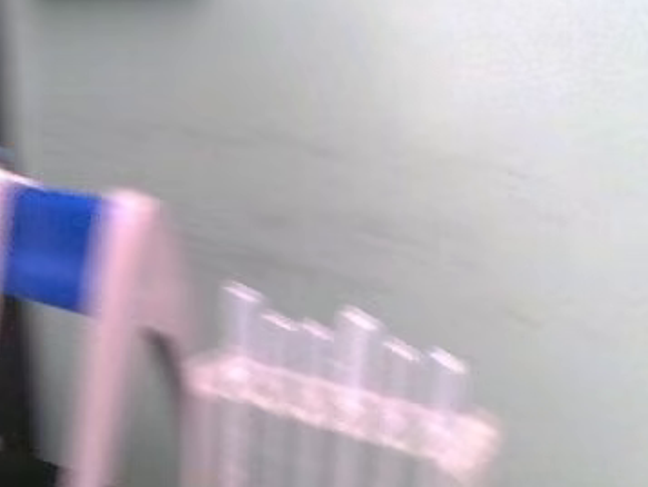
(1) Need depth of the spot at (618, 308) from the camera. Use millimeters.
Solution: Looks like 670 mm.
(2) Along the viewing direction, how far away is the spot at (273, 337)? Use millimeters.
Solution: 375 mm, roughly.
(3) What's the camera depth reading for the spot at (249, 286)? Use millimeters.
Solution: Approximately 849 mm.
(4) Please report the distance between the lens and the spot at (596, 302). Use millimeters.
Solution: It's 678 mm away.
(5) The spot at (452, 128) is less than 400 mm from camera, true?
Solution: no
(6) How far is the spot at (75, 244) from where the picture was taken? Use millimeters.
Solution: Maybe 416 mm.
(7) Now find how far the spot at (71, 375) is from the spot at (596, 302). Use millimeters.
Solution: Straight line: 722 mm.
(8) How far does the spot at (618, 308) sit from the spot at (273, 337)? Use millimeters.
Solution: About 417 mm.
